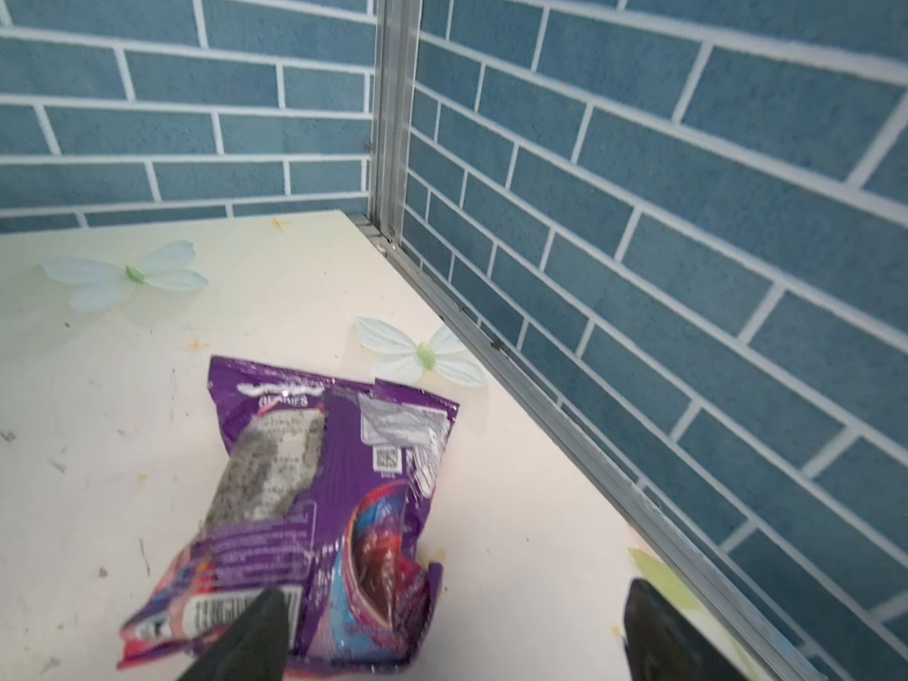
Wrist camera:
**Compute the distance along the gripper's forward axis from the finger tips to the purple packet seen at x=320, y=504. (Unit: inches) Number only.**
2.1

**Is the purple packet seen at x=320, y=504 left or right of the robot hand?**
left

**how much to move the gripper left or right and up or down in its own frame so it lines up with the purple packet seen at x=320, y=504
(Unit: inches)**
left 1.8; down 0.9

